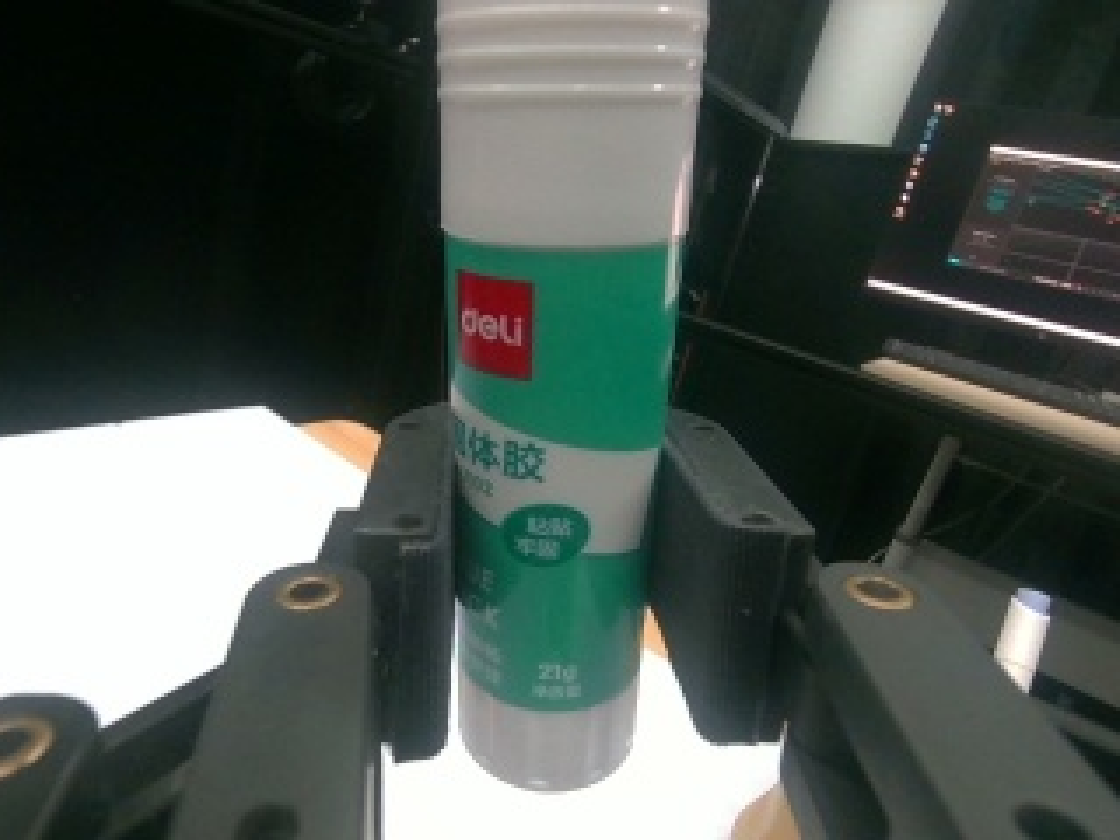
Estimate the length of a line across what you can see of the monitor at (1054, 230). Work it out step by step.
Actual span ≈ 35.6 cm
Opposite edges: (1037, 335), (1073, 118)
Apparent span = √((1073 - 1037)² + (335 - 118)²) = 220 px
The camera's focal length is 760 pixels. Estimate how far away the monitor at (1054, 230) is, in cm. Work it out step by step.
Depth = focal length · actual span / apparent span = 760 · 35.6 / 220 = 123.0 cm
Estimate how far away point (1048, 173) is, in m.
1.263
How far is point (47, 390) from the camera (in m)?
1.124
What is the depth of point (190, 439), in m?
0.545
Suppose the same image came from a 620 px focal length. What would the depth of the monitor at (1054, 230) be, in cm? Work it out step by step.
Depth = focal length · actual span / apparent span = 620 · 35.6 / 220 = 100.3 cm
